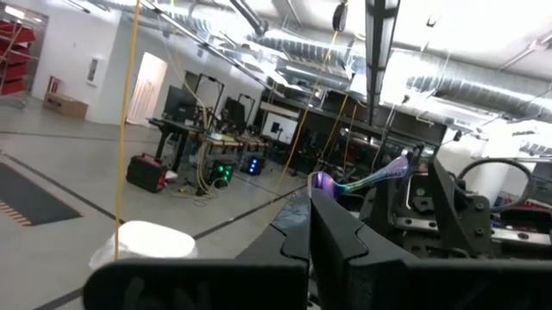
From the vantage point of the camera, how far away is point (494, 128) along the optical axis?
4613 millimetres

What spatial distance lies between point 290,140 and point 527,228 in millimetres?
5759

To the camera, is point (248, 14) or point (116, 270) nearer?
point (116, 270)

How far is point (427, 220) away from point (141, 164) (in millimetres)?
4123

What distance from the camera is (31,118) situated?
5.028 m

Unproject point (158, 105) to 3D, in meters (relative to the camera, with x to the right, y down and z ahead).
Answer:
(-2.562, -1.118, 5.946)

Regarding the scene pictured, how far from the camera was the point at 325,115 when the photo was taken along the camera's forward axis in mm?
5756

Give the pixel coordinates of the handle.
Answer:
(379, 173)

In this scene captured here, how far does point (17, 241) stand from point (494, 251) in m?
2.922

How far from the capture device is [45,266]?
197.0 centimetres

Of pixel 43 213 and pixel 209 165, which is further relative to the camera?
pixel 209 165

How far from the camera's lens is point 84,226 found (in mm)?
2595

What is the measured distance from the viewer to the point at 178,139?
15.129 feet

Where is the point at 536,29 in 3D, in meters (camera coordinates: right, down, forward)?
(2.534, -1.261, 2.727)

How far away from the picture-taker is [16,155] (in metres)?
3.512

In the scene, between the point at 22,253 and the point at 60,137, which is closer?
the point at 22,253

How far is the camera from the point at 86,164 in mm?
3989

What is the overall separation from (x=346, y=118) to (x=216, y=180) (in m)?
2.783
